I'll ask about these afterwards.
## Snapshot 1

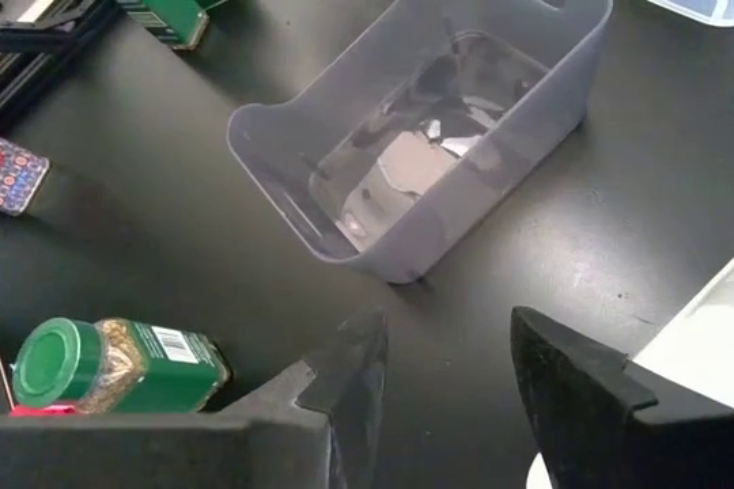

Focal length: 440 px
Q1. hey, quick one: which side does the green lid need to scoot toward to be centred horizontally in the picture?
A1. right

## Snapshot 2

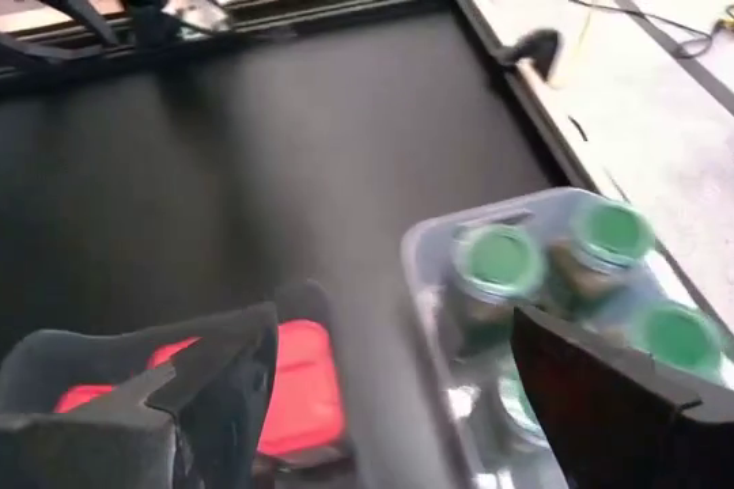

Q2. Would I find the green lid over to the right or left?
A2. right

